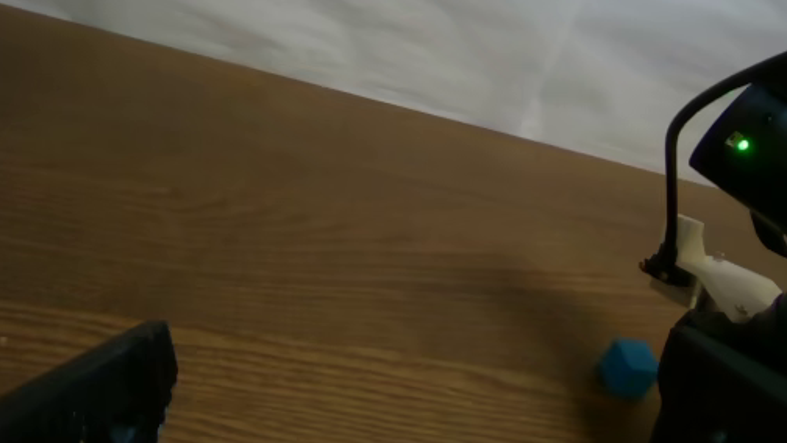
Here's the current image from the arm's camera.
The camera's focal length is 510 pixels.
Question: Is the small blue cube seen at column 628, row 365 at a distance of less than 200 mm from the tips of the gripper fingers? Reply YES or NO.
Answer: NO

